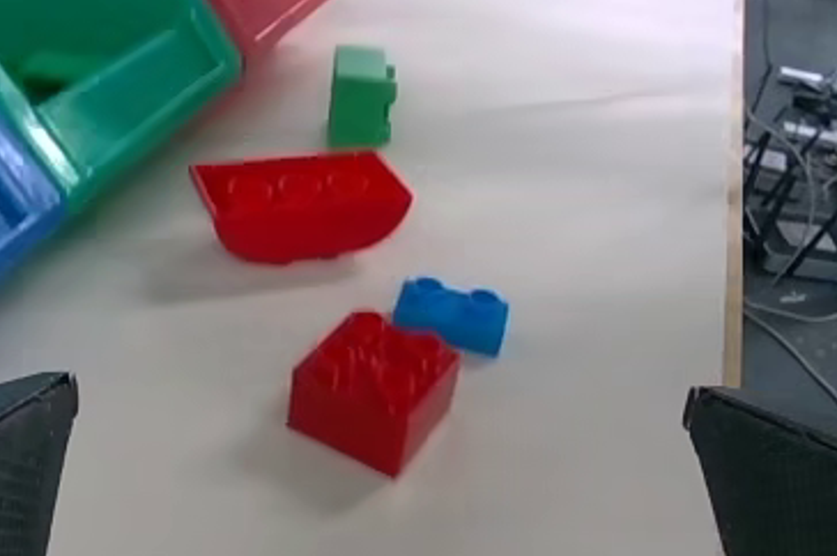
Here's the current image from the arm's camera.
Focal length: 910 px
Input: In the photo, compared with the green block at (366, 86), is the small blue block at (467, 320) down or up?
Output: down
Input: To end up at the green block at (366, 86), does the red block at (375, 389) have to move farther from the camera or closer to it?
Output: farther
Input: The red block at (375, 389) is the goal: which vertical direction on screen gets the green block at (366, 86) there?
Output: down
